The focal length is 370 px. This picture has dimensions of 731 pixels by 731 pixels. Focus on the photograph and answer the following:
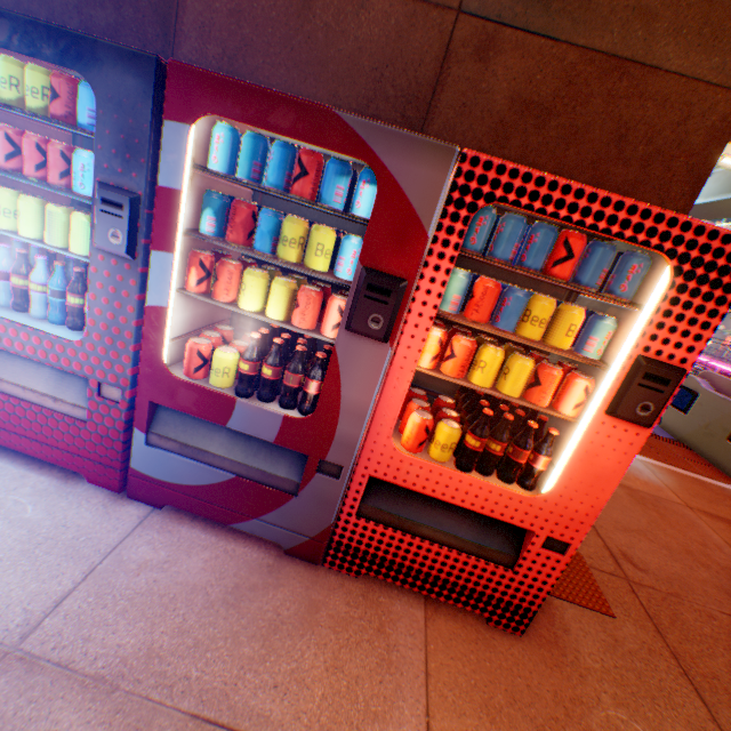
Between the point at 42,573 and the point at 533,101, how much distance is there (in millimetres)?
3186

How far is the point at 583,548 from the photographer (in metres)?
2.73

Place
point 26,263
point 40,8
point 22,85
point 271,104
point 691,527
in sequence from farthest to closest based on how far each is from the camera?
point 691,527 > point 40,8 > point 26,263 > point 22,85 > point 271,104

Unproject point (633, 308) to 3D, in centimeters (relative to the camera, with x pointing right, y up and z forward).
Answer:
(114, 24, 155)

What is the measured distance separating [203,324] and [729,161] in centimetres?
1386

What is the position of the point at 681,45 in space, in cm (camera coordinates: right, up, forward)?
(153, 155, 177)

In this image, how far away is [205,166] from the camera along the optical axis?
162 cm

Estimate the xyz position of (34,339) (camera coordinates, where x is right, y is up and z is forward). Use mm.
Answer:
(-1604, 125, 1773)

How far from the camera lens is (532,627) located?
1972mm

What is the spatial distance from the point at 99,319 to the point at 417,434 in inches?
61.9

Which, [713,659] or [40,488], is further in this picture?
[713,659]

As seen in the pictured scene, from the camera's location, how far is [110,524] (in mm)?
1806

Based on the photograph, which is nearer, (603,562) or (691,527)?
(603,562)

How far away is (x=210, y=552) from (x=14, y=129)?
217 centimetres

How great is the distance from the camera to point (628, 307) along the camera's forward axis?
1.58 meters

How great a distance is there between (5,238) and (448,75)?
2547mm

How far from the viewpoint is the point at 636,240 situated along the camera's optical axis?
131cm

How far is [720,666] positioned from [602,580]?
0.63 meters

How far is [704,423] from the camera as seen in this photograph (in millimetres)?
5852

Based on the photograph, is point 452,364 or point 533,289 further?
point 533,289

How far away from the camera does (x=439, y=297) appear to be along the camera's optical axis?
1458 millimetres

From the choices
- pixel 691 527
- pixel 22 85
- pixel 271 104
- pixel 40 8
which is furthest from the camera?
pixel 691 527

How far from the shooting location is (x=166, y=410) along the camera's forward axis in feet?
6.10
